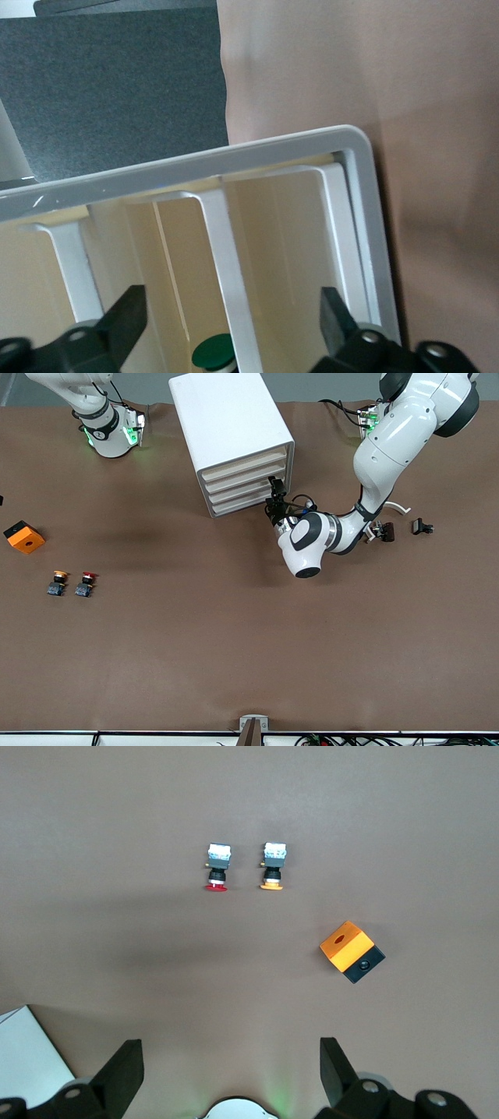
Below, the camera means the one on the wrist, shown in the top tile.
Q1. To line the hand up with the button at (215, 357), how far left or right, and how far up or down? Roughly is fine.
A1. left 1 inch / down 3 inches

